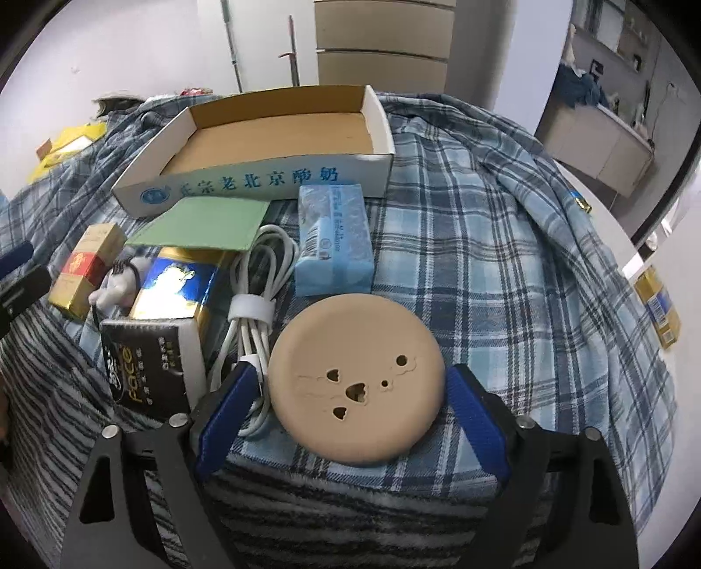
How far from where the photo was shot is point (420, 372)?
0.10m

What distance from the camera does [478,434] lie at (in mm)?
72

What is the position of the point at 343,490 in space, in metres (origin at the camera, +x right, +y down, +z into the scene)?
(-0.002, 0.078, 0.085)

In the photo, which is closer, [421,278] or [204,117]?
[421,278]

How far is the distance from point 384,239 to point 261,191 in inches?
3.83

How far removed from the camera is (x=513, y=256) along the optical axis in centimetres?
16.3

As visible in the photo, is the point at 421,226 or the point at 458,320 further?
the point at 421,226

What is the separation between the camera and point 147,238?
0.359ft

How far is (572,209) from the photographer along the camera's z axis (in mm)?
155

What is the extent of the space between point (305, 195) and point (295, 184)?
0.03 metres

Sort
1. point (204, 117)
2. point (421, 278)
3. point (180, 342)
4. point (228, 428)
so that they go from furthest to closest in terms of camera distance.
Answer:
point (204, 117) > point (421, 278) > point (180, 342) > point (228, 428)

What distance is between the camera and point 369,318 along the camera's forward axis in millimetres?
117

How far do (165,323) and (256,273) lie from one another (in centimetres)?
6.8

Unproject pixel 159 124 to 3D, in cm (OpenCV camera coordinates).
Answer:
(-30.5, -27.1, 28.7)

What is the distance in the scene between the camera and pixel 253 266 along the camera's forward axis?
0.16 metres

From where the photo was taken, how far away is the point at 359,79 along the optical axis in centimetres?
84.4

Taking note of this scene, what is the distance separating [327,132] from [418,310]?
217mm

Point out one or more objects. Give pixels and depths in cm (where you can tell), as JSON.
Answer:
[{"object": "blue tissue pack", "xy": [333, 241], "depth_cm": 13.7}, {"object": "coiled white cable", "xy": [259, 280]}, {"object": "black hair tie", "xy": [118, 268]}, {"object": "blue-gold box", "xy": [175, 280], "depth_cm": 13.5}, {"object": "open cardboard tray", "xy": [246, 180], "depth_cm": 17.1}, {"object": "green card", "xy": [202, 228], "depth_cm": 12.9}]
